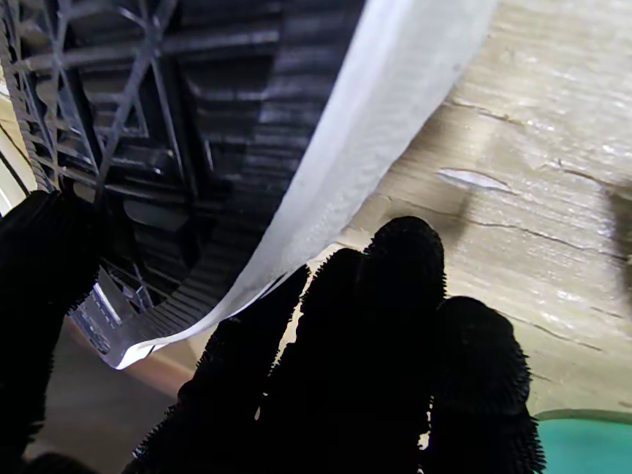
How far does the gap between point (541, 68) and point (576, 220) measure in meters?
0.04

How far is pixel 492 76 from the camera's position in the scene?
9.3 centimetres

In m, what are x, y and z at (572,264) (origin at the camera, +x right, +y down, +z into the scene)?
(0.073, 0.008, 0.128)

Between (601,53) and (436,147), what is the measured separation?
0.118 feet

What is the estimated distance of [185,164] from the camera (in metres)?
0.06

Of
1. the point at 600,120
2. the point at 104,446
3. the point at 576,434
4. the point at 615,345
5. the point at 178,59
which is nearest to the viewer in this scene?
the point at 178,59

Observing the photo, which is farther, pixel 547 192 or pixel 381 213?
pixel 381 213

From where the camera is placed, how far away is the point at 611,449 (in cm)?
18.0

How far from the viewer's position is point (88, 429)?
414 mm

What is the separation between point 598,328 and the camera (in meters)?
0.15

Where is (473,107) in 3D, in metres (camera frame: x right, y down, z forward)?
(0.035, -0.029, 0.100)

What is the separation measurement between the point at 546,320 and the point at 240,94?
0.14 m

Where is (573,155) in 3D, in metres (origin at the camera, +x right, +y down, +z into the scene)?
(0.057, -0.018, 0.102)

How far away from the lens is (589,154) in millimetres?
101

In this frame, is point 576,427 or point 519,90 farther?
point 576,427

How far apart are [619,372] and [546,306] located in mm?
45

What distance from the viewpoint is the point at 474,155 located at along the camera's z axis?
0.11m

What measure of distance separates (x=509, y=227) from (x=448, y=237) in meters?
0.02

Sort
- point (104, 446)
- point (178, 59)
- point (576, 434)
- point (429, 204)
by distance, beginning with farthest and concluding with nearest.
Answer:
point (104, 446) > point (576, 434) > point (429, 204) > point (178, 59)

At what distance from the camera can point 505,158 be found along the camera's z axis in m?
0.11

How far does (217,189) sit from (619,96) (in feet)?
0.27

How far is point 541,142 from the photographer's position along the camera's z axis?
0.10m

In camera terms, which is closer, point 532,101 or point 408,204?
point 532,101
